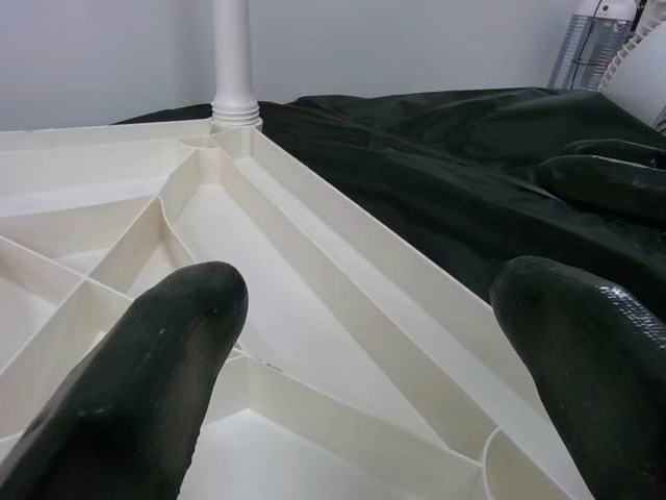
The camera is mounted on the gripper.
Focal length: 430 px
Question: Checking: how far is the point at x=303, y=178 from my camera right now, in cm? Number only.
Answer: 33.5

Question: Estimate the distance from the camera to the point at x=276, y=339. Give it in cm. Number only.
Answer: 21.9

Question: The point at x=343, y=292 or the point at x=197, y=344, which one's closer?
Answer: point at x=197, y=344

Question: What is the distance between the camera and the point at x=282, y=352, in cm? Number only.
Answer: 21.1

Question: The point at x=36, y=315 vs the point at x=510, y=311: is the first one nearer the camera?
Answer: no

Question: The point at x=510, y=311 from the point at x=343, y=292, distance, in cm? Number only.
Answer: 14.4

